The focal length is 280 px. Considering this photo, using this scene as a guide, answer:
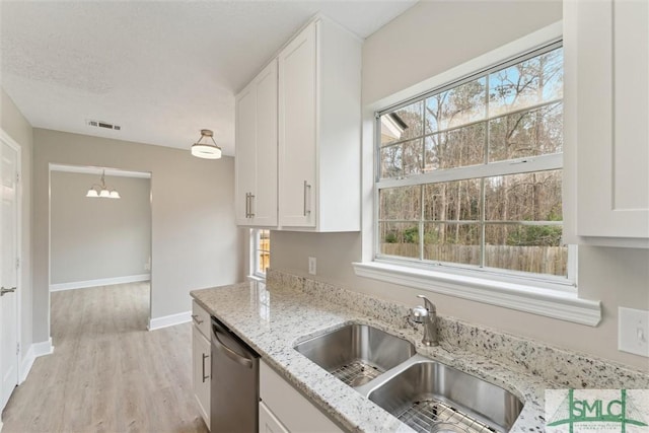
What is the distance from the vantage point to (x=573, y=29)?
0.71m

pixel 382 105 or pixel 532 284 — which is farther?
pixel 382 105

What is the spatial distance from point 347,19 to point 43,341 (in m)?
4.16

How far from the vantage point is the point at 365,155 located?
163cm

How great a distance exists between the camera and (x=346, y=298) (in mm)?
1650

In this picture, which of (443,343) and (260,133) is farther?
(260,133)

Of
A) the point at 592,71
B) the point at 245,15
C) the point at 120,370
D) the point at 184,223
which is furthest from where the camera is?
the point at 184,223

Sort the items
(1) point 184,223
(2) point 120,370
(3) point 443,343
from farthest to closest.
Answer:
(1) point 184,223 > (2) point 120,370 > (3) point 443,343

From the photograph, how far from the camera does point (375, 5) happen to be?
137 cm

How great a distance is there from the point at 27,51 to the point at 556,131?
2.80 meters

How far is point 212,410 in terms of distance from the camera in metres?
1.59

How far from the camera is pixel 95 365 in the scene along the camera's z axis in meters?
2.71

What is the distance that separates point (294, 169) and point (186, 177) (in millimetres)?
3049

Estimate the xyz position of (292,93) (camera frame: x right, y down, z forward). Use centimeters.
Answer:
(-18, -69, 157)

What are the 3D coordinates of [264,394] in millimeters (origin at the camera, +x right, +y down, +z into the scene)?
(-243, 720, 1123)

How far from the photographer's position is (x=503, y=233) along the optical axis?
1.16m

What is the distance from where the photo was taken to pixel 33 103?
2406 mm

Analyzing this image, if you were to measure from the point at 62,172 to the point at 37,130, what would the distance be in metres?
3.26

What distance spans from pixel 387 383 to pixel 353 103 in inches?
54.0

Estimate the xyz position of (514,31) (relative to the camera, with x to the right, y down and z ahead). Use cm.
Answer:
(71, -69, 104)

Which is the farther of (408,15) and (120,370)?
(120,370)

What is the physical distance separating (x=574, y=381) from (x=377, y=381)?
0.61 meters

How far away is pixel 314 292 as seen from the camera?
1.88 metres
